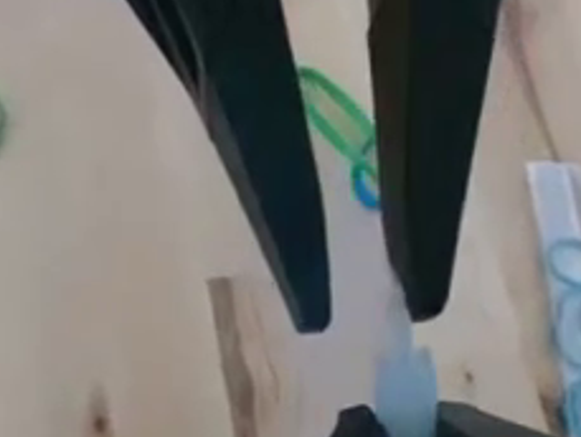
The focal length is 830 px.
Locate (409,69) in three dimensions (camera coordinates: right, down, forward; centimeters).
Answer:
(1.6, -1.9, 10.9)

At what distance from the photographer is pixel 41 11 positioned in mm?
394

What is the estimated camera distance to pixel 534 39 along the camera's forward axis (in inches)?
16.99

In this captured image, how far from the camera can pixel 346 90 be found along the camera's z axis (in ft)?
1.31

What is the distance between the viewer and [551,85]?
0.42 meters

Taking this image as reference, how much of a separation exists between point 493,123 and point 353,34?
0.08 meters

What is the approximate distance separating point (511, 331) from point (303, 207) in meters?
0.27

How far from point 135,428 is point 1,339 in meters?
0.06

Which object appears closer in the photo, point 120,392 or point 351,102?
point 120,392

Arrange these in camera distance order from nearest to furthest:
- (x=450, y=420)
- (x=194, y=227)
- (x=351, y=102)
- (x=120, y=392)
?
1. (x=450, y=420)
2. (x=120, y=392)
3. (x=194, y=227)
4. (x=351, y=102)

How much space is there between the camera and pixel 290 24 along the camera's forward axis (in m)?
0.41

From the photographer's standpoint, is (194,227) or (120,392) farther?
(194,227)

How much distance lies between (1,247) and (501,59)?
0.842 feet

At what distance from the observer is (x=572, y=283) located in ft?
1.21

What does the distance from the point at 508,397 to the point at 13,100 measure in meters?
0.25

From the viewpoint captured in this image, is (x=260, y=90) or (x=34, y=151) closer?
(x=260, y=90)

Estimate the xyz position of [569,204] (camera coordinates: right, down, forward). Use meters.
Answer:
(0.133, -0.006, 0.388)

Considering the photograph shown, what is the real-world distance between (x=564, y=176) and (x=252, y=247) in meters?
0.16

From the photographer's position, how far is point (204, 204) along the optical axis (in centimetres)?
36.2

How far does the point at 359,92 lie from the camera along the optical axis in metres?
0.40

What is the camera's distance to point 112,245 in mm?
347

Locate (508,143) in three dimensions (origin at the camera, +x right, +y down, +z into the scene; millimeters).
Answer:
(106, -36, 399)

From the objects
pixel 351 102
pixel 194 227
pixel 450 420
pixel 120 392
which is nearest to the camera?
pixel 450 420
